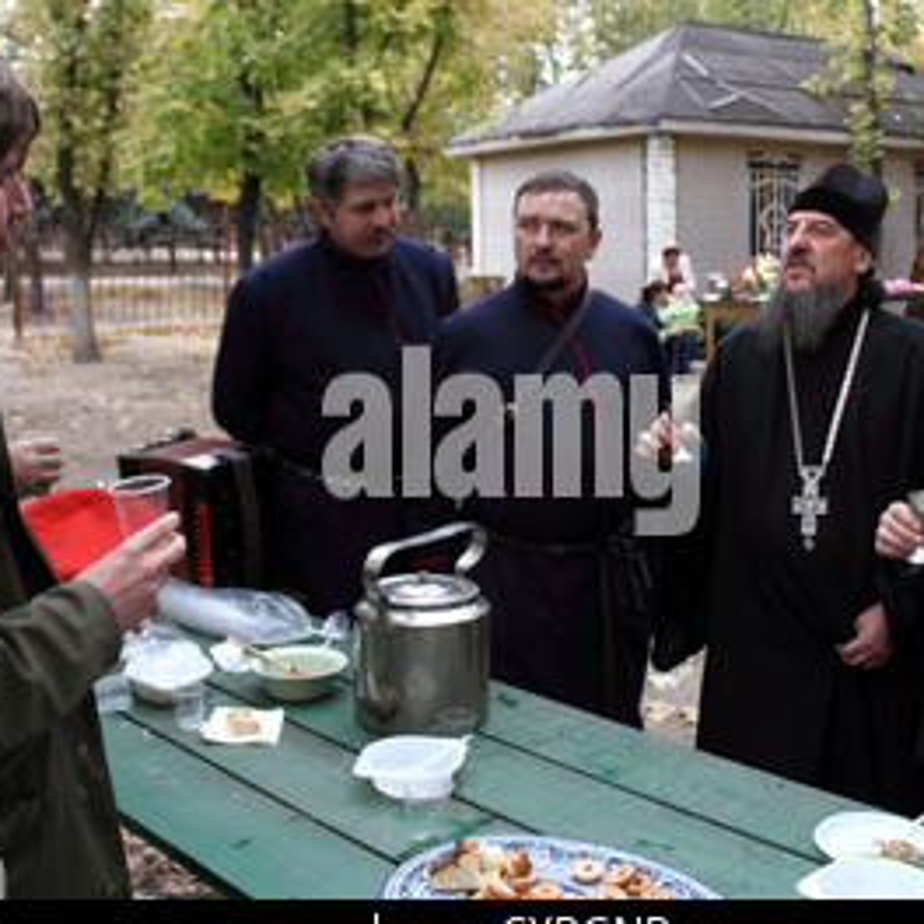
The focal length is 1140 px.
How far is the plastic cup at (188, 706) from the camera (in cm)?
269.3
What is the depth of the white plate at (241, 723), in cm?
255.7
